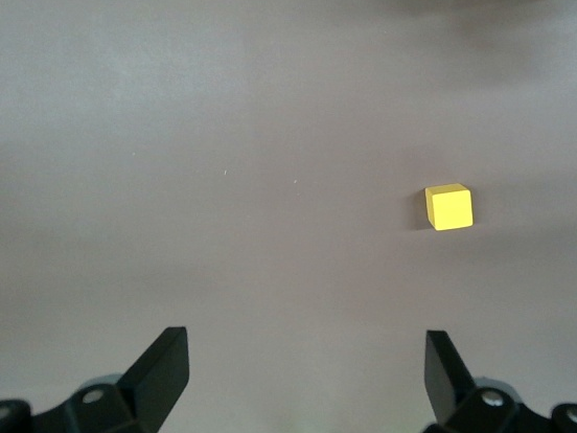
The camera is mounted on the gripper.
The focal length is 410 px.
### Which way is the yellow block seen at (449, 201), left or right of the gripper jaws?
right

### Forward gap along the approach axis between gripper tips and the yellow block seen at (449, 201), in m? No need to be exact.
0.36 meters

